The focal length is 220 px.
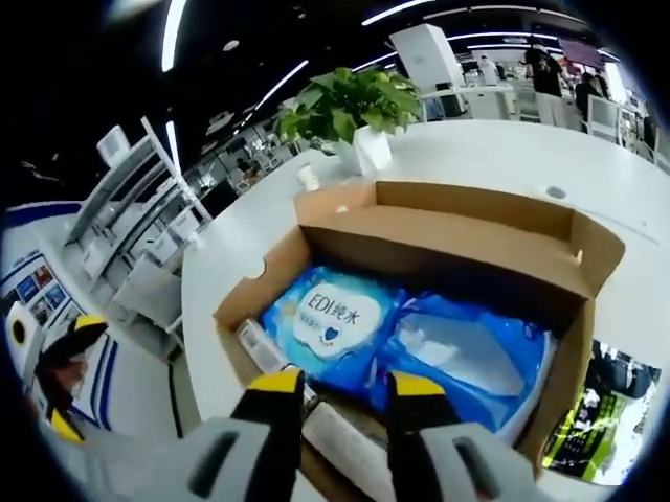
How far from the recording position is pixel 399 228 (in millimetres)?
200

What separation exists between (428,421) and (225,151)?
22.300ft

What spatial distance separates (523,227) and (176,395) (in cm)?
243.9

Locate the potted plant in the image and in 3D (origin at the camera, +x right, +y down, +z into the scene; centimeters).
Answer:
[351,110], at (1.4, -35.8, 40.1)

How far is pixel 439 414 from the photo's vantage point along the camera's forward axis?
0.065 meters

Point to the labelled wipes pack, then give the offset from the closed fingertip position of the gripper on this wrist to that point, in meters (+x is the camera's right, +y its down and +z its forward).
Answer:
[330, 319], offset (-0.025, -0.006, 0.084)

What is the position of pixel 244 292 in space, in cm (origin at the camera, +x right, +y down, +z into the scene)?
(-11.5, 2.6, 23.3)

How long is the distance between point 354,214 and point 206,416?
1.166 feet

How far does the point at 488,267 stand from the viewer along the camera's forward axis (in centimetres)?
11.4

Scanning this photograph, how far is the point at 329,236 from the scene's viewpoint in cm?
22.9

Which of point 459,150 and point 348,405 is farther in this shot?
point 459,150

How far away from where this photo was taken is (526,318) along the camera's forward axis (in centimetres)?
10.3

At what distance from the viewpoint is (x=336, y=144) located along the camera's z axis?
19.83 inches

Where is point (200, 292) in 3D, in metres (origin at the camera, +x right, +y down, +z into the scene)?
(-0.397, 0.063, 0.512)

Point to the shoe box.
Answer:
(586, 261)

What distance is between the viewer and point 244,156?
205.28 inches

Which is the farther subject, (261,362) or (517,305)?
(261,362)

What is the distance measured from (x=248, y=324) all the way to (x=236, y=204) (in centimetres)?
122.6

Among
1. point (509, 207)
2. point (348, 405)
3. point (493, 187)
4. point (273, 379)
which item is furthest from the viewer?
point (493, 187)

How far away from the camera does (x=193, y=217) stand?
169.0 centimetres
